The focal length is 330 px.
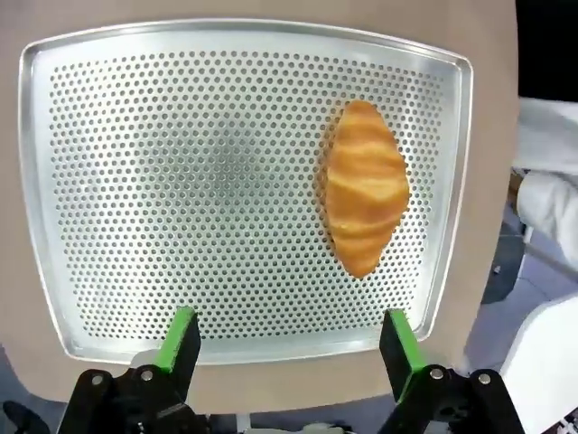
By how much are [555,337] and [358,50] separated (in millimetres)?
625

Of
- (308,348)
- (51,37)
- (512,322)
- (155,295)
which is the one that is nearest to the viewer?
(51,37)

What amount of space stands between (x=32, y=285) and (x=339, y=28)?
0.371m

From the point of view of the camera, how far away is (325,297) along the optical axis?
1.012 ft

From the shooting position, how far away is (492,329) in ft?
5.508

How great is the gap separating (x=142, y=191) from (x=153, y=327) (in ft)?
0.439

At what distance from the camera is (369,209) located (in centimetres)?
23.5

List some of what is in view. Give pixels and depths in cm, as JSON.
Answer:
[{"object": "golden croissant-shaped bread", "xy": [363, 187], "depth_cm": 23.1}, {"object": "perforated metal tray", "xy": [181, 181], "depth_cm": 25.1}]

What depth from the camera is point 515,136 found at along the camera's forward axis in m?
0.297

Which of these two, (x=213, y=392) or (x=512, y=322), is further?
(x=512, y=322)

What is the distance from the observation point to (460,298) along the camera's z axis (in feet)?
1.147

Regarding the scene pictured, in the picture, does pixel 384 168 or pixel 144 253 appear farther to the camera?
pixel 144 253

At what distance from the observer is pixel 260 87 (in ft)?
0.787

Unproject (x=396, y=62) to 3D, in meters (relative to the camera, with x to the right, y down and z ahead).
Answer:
(0.093, -0.140, 0.251)

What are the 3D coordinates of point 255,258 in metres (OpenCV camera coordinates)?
(-0.030, 0.030, 0.282)

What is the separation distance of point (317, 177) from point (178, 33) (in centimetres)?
16.7

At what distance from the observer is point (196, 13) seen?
213mm

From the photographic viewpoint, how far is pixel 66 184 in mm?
233
